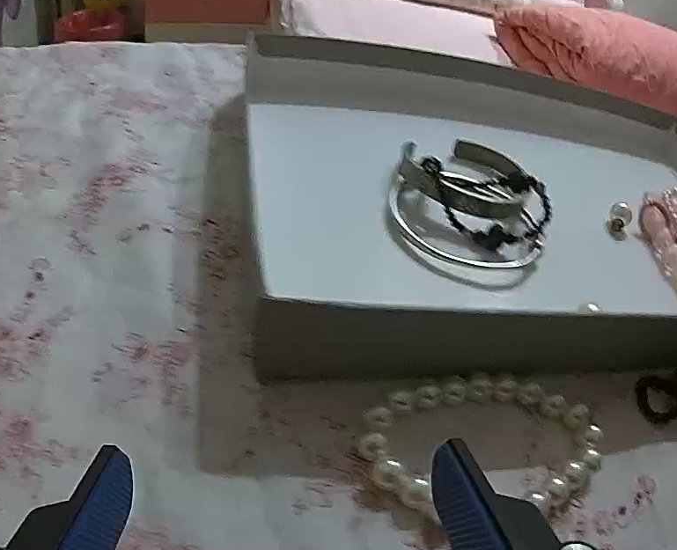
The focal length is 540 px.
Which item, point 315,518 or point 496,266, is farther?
point 496,266

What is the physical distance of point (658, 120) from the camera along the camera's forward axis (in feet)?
1.164

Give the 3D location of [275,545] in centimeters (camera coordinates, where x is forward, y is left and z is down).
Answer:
(12.5, 1.5, 6.8)

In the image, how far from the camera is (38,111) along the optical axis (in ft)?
0.850

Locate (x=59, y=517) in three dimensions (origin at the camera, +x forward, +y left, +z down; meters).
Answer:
(0.079, 0.048, 0.042)

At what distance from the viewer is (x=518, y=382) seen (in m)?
0.173

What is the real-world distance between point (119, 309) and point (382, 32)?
1368mm

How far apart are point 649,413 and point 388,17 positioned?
1.507m

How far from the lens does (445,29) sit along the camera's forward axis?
1.475 metres

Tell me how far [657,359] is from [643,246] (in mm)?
96

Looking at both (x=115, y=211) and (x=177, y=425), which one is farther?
(x=115, y=211)

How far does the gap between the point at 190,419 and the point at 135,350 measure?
3.1cm

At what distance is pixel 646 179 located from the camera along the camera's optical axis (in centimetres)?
32.5

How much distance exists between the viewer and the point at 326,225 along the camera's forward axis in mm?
221

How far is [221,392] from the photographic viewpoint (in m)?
0.156

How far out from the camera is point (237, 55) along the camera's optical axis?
1.127 feet

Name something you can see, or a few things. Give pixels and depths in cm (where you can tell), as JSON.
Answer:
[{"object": "white pearl bracelet", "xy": [479, 392]}, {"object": "tray", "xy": [461, 348], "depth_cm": 16.2}, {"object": "bed", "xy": [417, 14], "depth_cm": 152.6}]

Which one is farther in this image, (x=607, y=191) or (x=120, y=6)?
(x=120, y=6)
